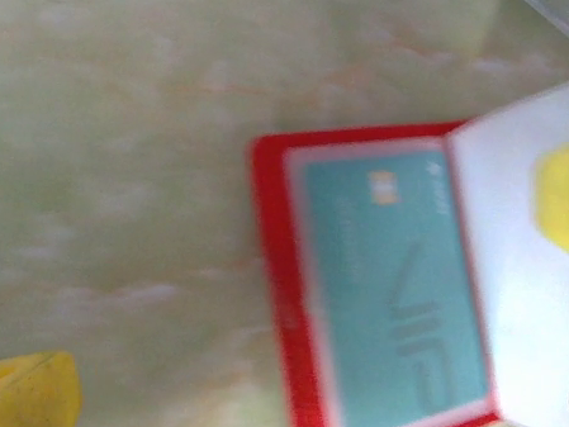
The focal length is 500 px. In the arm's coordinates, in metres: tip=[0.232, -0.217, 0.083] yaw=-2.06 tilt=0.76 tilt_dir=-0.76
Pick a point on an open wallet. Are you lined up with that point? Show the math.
Open wallet: pixel (278, 321)
Going straight down, the gripper lands at: (275, 329)
Offset right in the picture ≈ 0.001 m
Offset up in the picture ≈ 0.003 m
Picture right, in the arm's axes = (cos(yaw), sin(yaw)) = (cos(-2.06), sin(-2.06)) = (-0.470, -0.883)
Picture up, in the arm's axes = (-sin(yaw), cos(yaw)) = (0.883, -0.470)
Move = offset right · picture right + offset up · picture up = 0.001 · (-0.470, -0.883) + 0.003 · (0.883, -0.470) = (0.002, -0.002) m
Goal = tip + move = (0.232, -0.217) + (0.002, -0.002) = (0.234, -0.219) m
Distance to move = √(0.002² + (-0.002)²) = 0.003 m
Lined up (within 0.02 m)? 0.003 < 0.02, so yes
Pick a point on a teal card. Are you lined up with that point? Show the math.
Teal card: pixel (388, 294)
Going straight down, the gripper lands at: (275, 329)
Offset right in the picture ≈ 0.037 m
Offset up in the picture ≈ 0.011 m
Picture right, in the arm's axes = (cos(yaw), sin(yaw)) = (cos(-2.06), sin(-2.06)) = (-0.470, -0.883)
Picture up, in the arm's axes = (-sin(yaw), cos(yaw)) = (0.883, -0.470)
Move = offset right · picture right + offset up · picture up = 0.037 · (-0.470, -0.883) + 0.011 · (0.883, -0.470) = (-0.008, -0.038) m
Goal = tip + move = (0.232, -0.217) + (-0.008, -0.038) = (0.224, -0.255) m
Distance to move = √((-0.008)² + (-0.038)²) = 0.039 m
Lined up (within 0.02 m)? 0.039 ≥ 0.02, so no
